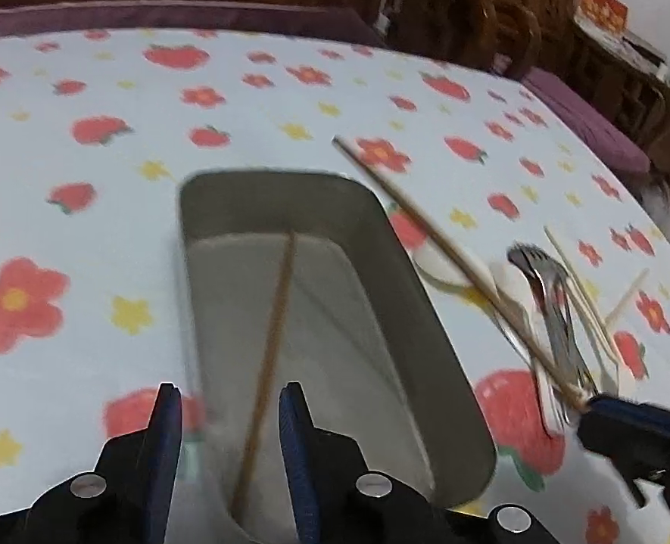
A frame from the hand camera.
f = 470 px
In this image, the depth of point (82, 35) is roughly 49 cm.
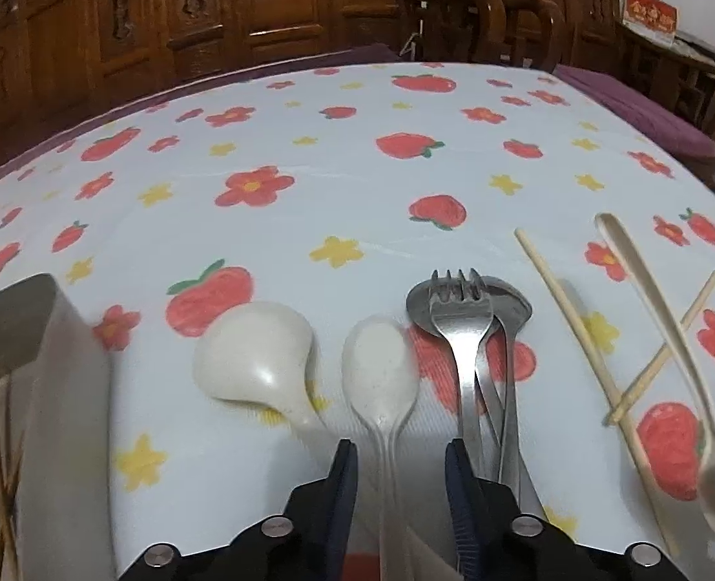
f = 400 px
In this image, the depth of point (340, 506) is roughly 9 cm.
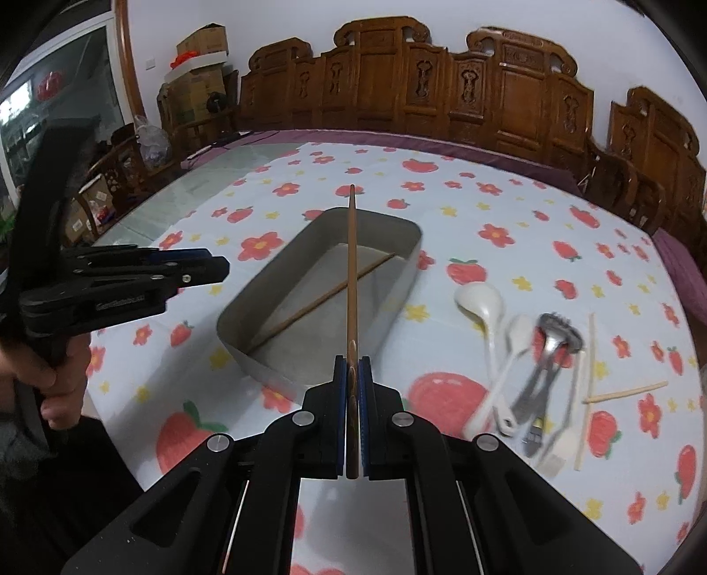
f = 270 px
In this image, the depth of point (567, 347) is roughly 22 cm.
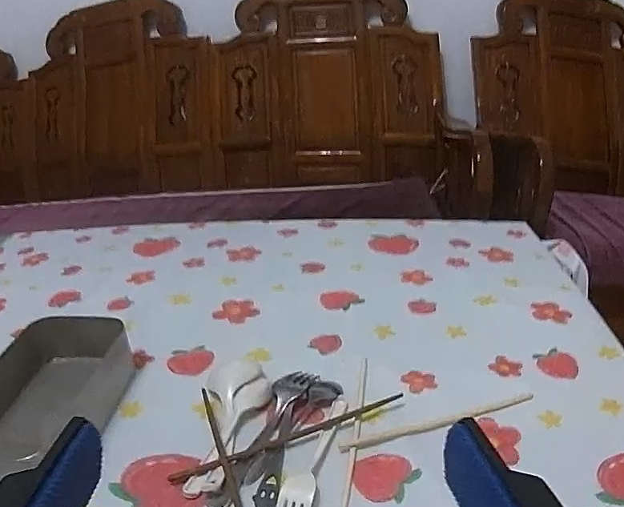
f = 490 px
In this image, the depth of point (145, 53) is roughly 145 cm.
